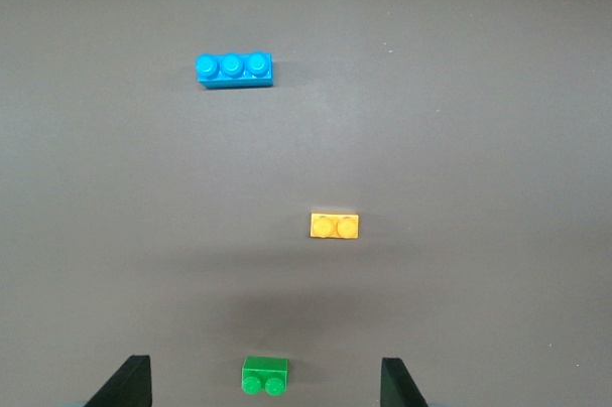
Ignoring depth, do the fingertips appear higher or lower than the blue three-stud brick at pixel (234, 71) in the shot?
In the shot, the fingertips appear lower than the blue three-stud brick at pixel (234, 71).
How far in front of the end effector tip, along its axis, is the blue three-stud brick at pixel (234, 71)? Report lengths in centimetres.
34.0cm.
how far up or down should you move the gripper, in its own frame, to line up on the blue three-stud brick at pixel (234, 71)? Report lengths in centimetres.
The gripper's vertical error to the blue three-stud brick at pixel (234, 71), expressed in its own frame, is 21.7cm up.
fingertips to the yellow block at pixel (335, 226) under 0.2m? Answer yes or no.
No.
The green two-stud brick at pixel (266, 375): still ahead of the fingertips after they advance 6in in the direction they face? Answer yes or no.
Yes.
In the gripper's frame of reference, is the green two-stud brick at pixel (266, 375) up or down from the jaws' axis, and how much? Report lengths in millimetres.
The gripper's vertical error to the green two-stud brick at pixel (266, 375), expressed in its own frame, is 189mm down.
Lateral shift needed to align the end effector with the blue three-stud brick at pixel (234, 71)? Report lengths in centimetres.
Roughly 6.2cm left for the blue three-stud brick at pixel (234, 71).
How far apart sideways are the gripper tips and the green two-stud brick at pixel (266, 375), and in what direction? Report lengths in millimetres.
27mm left, more or less.
